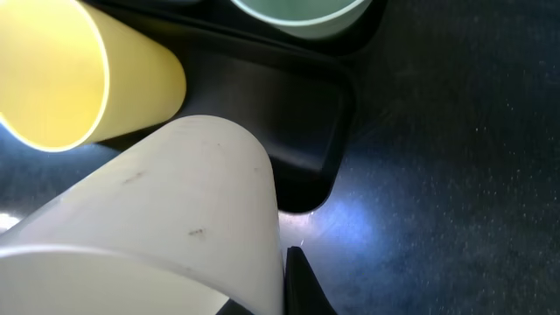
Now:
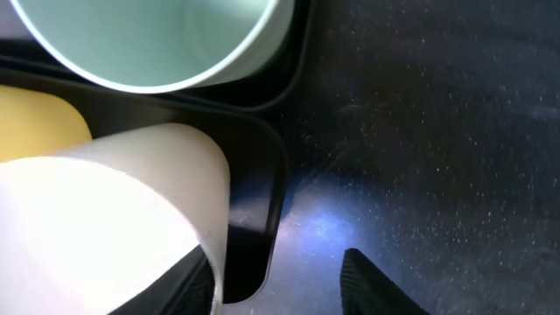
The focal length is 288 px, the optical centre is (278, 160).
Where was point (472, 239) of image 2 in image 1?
[500, 192]
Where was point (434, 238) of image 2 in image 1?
[467, 189]
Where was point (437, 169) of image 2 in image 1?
[476, 129]
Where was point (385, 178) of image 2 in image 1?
[430, 134]
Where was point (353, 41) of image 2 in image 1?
[415, 16]
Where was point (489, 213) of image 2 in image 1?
[518, 171]
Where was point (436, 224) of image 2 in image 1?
[470, 177]
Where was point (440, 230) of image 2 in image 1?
[473, 182]
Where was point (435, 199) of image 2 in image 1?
[471, 155]
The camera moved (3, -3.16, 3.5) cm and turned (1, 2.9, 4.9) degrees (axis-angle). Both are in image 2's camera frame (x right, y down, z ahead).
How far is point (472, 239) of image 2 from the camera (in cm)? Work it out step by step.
Same point in image 1: (500, 192)
Lens distortion: small
With the camera's turn undone = (500, 192) rotated by (-1, -2.9, -4.9) degrees = (480, 178)
Shift in y = 178 - 239 = -61 px
Pixels from centre = 178 - 160 = 18 px
Depth = (focal length × move down - pixels from centre × move ahead) / shift = (288 × (-3.16) - 18 × 3.5) / (-61) = (-910.08 - 63) / (-61) = -973.08 / (-61) = 16.0 cm
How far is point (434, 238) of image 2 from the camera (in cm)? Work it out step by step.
Same point in image 1: (467, 189)
Lens distortion: small
With the camera's turn undone = (467, 189) rotated by (-1, -2.9, -4.9) degrees = (449, 178)
Shift in y = 178 - 238 = -60 px
Pixels from centre = 178 - 160 = 18 px
Depth = (focal length × move down - pixels from centre × move ahead) / shift = (288 × (-3.16) - 18 × 3.5) / (-60) = (-910.08 - 63) / (-60) = -973.08 / (-60) = 16.2 cm
